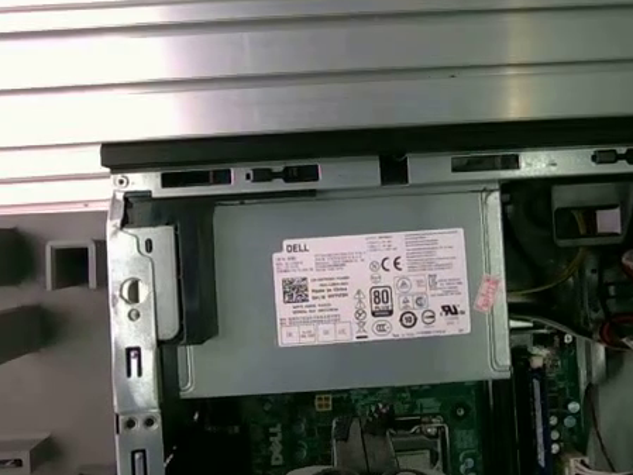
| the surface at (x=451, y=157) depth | 0.214 m |
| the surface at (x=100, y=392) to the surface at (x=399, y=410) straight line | 0.197 m |
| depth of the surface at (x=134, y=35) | 0.378 m |
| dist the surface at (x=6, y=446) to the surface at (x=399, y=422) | 0.253 m |
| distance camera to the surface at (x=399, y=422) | 0.364 m |
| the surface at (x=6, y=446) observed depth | 0.361 m |
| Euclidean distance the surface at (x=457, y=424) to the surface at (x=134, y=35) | 0.339 m |
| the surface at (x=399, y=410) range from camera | 0.365 m |
